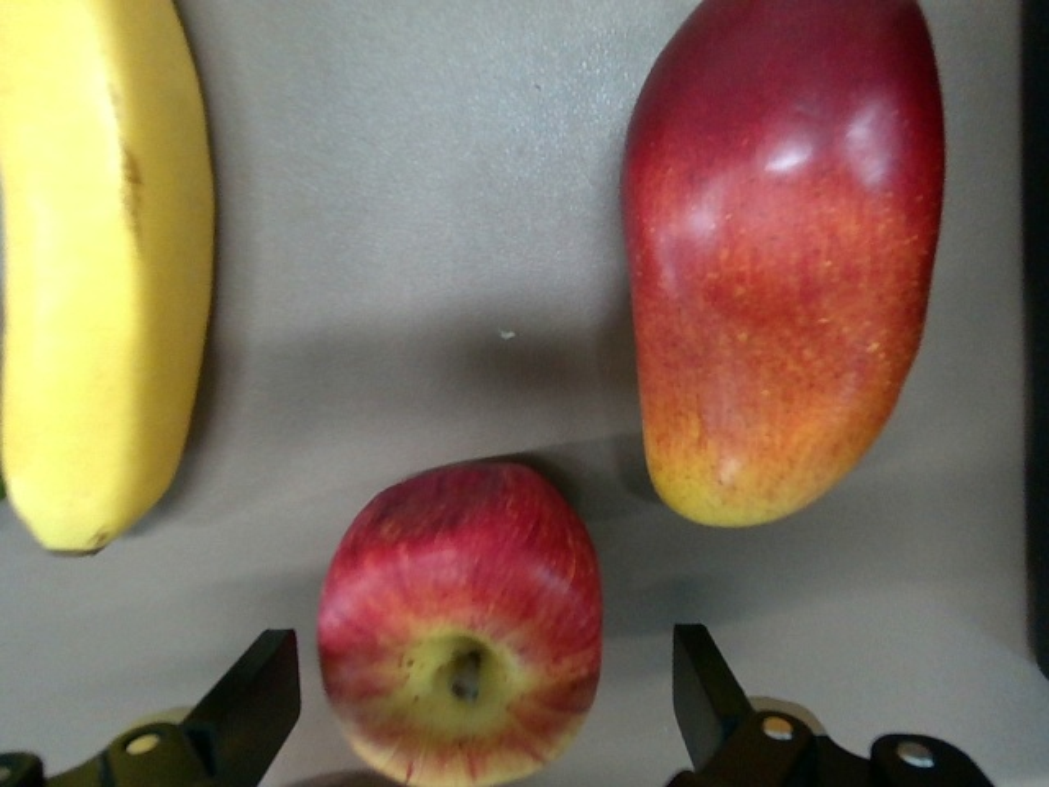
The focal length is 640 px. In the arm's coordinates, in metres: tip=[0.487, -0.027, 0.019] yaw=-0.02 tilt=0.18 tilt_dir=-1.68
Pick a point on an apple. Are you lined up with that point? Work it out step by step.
Apple: at (461, 623)
Going straight down, the gripper lands at: (489, 640)
Offset right in the picture: about -0.002 m
Offset up in the picture: about 0.025 m
Picture right, in the arm's axes = (cos(yaw), sin(yaw)) = (cos(-0.02), sin(-0.02)) = (1.000, -0.020)
Picture up, in the arm's axes = (-sin(yaw), cos(yaw)) = (0.020, 1.000)
Move = offset right * picture right + offset up * picture up = -0.002 * (1.000, -0.020) + 0.025 * (0.020, 1.000) = (-0.002, 0.025) m
New position = tip + move = (0.487, -0.027) + (-0.002, 0.025) = (0.485, -0.002) m
Distance to move = sqrt((-0.002)^2 + 0.025^2) = 0.025 m
Lined up (within 0.02 m)? 0.025 >= 0.02, so no
